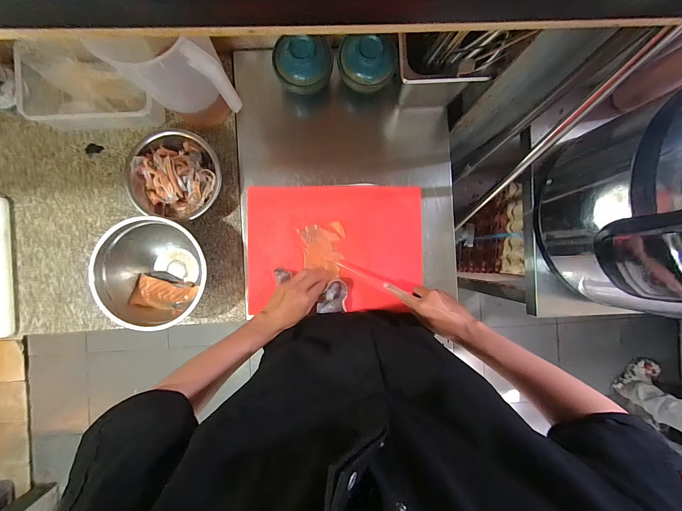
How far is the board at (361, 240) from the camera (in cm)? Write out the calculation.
Endpoints: (246, 250), (422, 250)
Physical size ≈ 38.2 cm
Size in the image = 422 − 246 = 176 px
Focal length ≈ 300 px
Depth = focal length × physical size ÷ size in the image = 300 × 38.2 ÷ 176 = 65.1 cm
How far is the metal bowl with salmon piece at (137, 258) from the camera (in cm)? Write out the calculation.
Endpoints: (88, 273), (207, 273)
Physical size ≈ 24.6 cm
Size in the image = 207 − 88 = 119 px
Depth = focal length × physical size ÷ size in the image = 300 × 24.6 ÷ 119 = 62.0 cm
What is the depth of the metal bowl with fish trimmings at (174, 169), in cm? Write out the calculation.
Endpoints: (126, 176), (222, 176)
Physical size ≈ 20.2 cm
Size in the image = 222 − 126 = 96 px
Depth = focal length × physical size ÷ size in the image = 300 × 20.2 ÷ 96 = 63.1 cm
